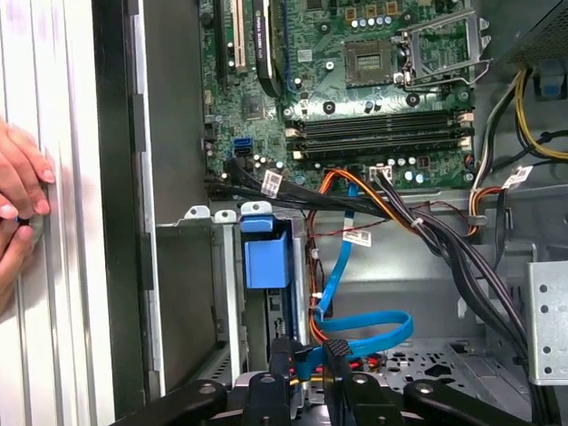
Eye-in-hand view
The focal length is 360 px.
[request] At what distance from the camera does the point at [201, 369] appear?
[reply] It's roughly 28.2 centimeters from the lens.
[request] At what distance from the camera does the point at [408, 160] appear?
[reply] It's roughly 32.0 centimeters from the lens.
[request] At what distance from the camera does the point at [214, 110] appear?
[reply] It's roughly 35.0 centimeters from the lens.
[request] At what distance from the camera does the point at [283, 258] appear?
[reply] It's roughly 19.8 centimeters from the lens.
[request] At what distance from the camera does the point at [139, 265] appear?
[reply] It's roughly 19.4 centimeters from the lens.
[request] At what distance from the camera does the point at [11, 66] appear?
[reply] It's roughly 40.5 centimeters from the lens.
